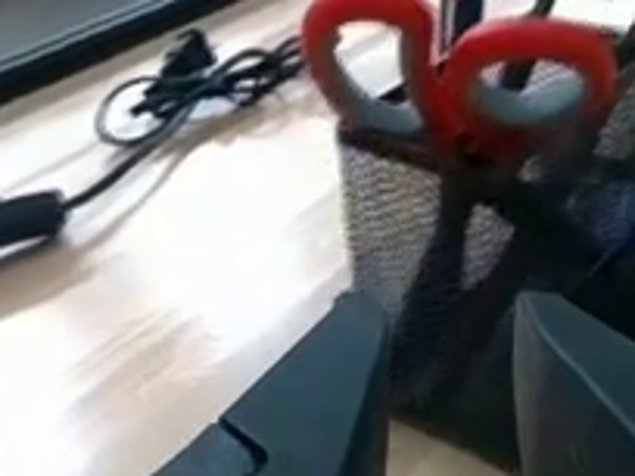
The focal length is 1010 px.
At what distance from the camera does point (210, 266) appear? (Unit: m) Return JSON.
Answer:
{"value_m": 0.423}
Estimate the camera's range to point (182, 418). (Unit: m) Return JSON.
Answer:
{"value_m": 0.344}
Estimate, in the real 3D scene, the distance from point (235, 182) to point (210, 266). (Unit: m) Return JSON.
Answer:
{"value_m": 0.072}
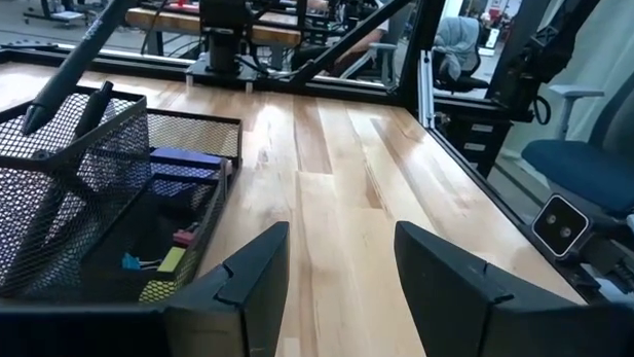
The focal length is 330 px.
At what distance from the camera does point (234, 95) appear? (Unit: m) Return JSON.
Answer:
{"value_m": 0.601}
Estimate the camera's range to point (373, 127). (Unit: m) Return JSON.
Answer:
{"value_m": 0.555}
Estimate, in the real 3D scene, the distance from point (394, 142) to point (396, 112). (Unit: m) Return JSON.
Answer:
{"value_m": 0.159}
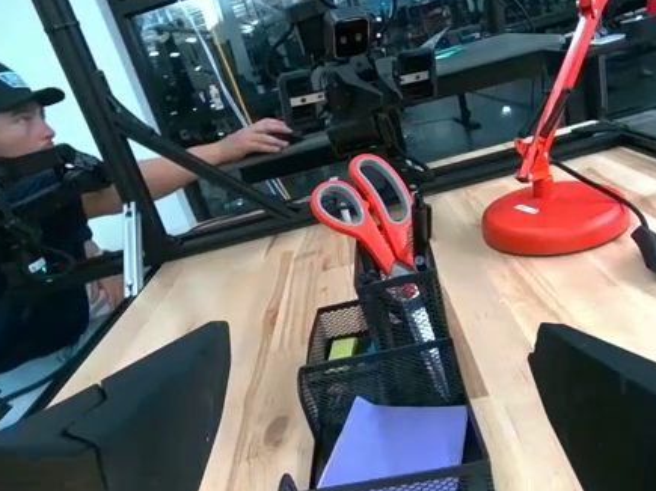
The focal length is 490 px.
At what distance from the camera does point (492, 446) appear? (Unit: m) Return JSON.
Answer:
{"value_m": 0.289}
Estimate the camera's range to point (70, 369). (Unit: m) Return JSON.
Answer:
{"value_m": 0.536}
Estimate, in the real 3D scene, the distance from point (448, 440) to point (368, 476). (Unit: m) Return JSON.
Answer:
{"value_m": 0.051}
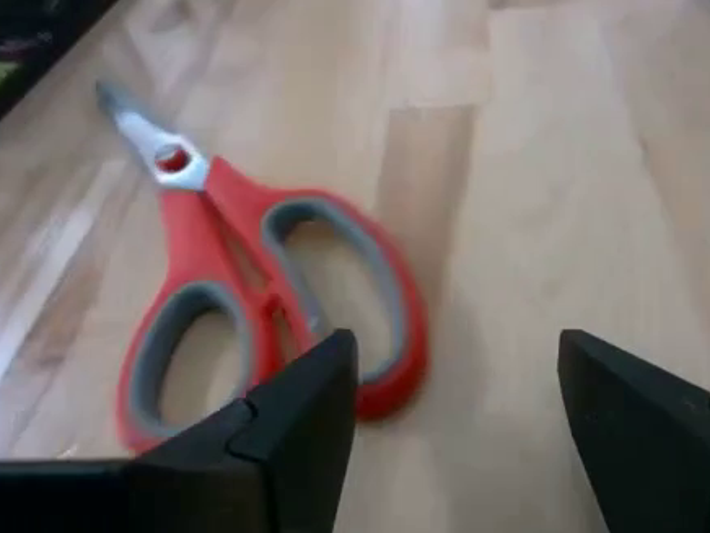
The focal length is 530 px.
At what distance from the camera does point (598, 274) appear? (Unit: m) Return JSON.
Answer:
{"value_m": 0.132}
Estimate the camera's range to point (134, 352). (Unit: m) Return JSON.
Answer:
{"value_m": 0.140}
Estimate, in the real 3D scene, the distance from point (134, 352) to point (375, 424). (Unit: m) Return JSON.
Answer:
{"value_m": 0.064}
